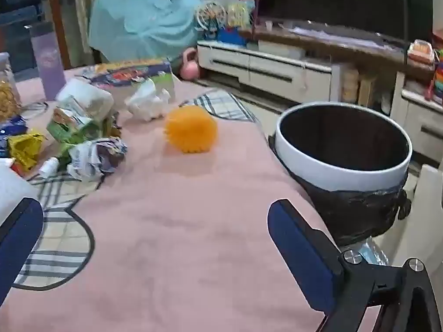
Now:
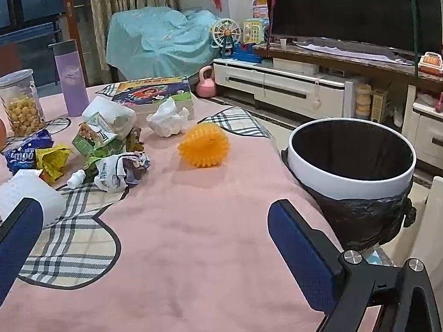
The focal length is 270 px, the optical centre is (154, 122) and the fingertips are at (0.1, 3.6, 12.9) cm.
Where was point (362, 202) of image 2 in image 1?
[357, 194]
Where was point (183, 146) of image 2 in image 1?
[165, 131]
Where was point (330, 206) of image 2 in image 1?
[322, 197]
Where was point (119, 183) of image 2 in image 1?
[93, 172]
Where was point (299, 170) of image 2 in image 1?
[288, 157]
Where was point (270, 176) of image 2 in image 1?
[259, 164]
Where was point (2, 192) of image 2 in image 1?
out of view
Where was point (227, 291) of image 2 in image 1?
[213, 293]
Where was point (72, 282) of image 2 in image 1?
[43, 282]
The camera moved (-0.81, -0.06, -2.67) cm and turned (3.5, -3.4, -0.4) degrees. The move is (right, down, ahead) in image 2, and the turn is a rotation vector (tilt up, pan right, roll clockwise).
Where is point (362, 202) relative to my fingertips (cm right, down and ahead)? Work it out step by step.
Match in image 1: (357, 194)
Lens distortion: too large to triangulate
Depth by eye ≈ 21.6 cm
Right of the camera ≈ 22.4 cm
Down from the camera ≈ 8.6 cm
From the fingertips = (right, down, depth) - fingertips = (22.4, 8.6, 21.6) - (0.1, 3.6, 12.9) = (22.3, 5.0, 8.7) cm
Would closing now pinch that exact spot? no
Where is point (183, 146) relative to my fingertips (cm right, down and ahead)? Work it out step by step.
Match in image 1: (165, 131)
Lens distortion: small
Corrected for the turn = (165, 131) rotated by (-3.5, 3.4, 0.4) degrees = (181, 148)
Shift in x = 181 - 183 = -2 px, too small to triangulate
Depth by eye ≈ 36.4 cm
Right of the camera = (x - centre x) * depth / focal length = (183 - 154) * 36.4 / 270 = 3.9 cm
Down from the camera = (y - centre y) * depth / focal length = (146 - 122) * 36.4 / 270 = 3.2 cm
From the fingertips = (right, down, depth) - fingertips = (3.9, 3.2, 36.4) - (0.1, 3.6, 12.9) = (3.8, -0.4, 23.5) cm
Would closing now pinch that exact spot? no
